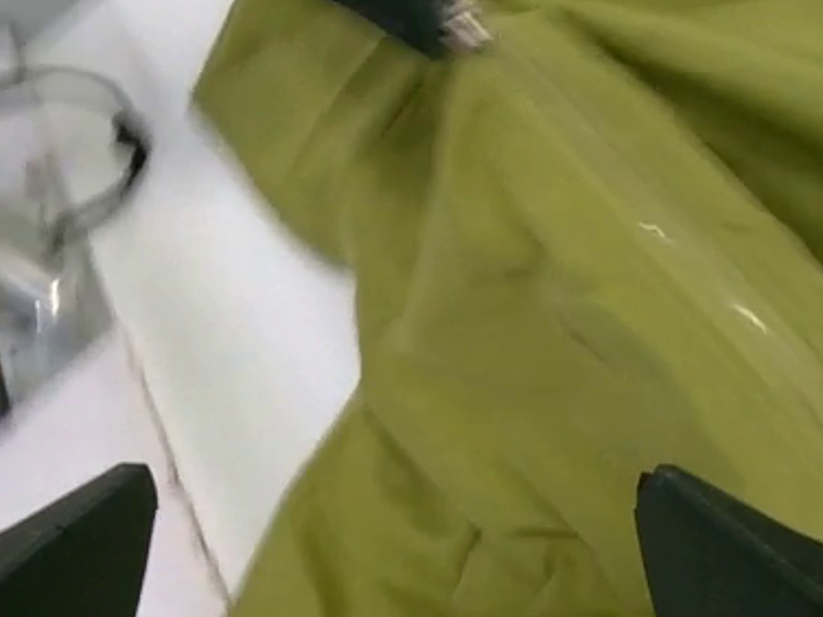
Question: Estimate how much forward motion is left before the fingertips draw level with the green fabric near (570, 397). Roughly is fine.
Answer: 5 inches.

Question: Is the green fabric near (570, 397) further left than the gripper is? (yes/no)
Answer: No.

